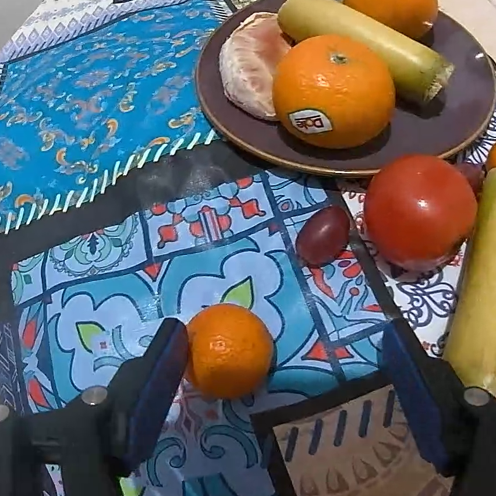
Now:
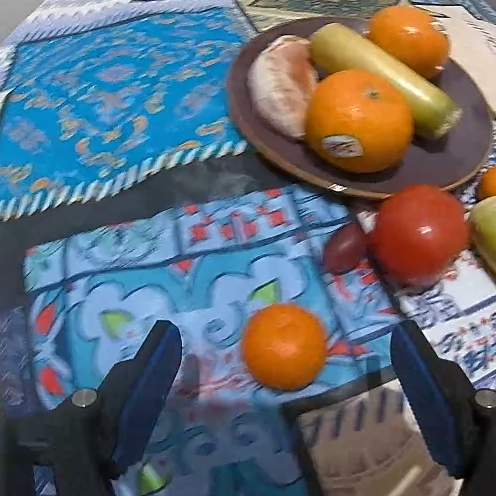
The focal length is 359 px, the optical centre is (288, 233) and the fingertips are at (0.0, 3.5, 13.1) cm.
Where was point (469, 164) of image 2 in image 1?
[471, 126]
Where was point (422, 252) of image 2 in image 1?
[419, 233]
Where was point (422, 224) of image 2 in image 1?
[417, 200]
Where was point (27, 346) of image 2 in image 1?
[17, 360]
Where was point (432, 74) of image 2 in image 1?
[423, 32]
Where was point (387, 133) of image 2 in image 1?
[359, 100]
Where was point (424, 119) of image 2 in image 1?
[410, 81]
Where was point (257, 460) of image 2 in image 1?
[227, 475]
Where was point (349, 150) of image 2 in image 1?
[316, 125]
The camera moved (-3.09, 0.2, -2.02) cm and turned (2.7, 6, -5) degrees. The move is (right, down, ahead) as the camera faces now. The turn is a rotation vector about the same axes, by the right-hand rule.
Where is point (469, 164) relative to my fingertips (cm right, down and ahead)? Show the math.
Same point in image 1: (471, 126)
Lens distortion: large, but it has little effect on this depth
Corrected for the turn = (471, 126) rotated by (-2.7, -6, 5) degrees = (431, 162)
Disparity in x = 431 − 469 = -38 px
Pixels from centre = 431 − 288 = 143 px
Depth = (focal length × move right − pixels from centre × move ahead) ÷ disparity = (359 × (-3.09) − 143 × (-2.02)) ÷ (-38) = (-1109.31 − (-288.86)) ÷ (-38) = -820.45 ÷ (-38) = 21.6 cm
Right of the camera ≈ 12.2 cm
Down from the camera ≈ -4.6 cm
Offset = (right, down, depth) − fingertips = (12.2, -4.6, 21.6) − (0.0, 3.5, 13.1) = (12.2, -8.1, 8.5) cm
Between the fingers? no
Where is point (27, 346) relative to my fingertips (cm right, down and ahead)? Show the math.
Same point in image 1: (17, 360)
Lens distortion: too large to triangulate
Estimated depth ≈ 14.8 cm
Right of the camera ≈ -14.0 cm
Down from the camera ≈ 6.1 cm
Offset = (right, down, depth) − fingertips = (-14.0, 6.1, 14.8) − (0.0, 3.5, 13.1) = (-14.0, 2.6, 1.7) cm
Between the fingers? no
